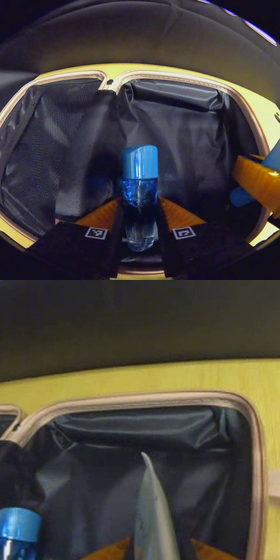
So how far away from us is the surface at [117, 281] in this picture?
That's 27.3 cm.

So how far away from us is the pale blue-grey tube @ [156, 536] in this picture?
That's 10.6 cm.

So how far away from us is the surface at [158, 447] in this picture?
That's 24.2 cm.

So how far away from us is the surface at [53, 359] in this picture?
That's 42.0 cm.

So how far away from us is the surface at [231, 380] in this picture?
That's 32.8 cm.

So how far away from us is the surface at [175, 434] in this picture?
That's 22.7 cm.

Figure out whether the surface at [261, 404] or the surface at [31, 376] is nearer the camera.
That would be the surface at [261, 404].

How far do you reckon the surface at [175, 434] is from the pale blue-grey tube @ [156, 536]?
approx 13.1 cm

